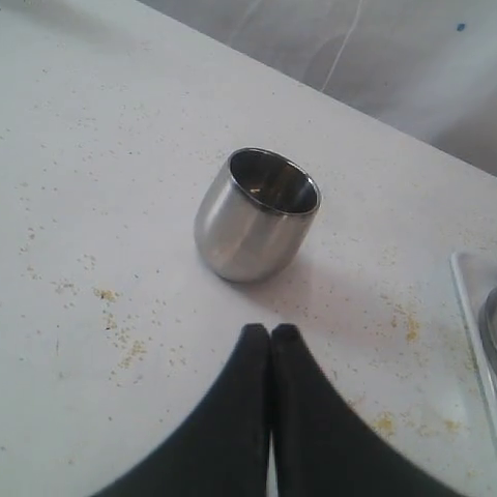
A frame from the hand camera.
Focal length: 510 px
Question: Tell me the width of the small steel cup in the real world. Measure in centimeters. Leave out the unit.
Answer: 7.1

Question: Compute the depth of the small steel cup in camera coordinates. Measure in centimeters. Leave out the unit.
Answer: 30.7

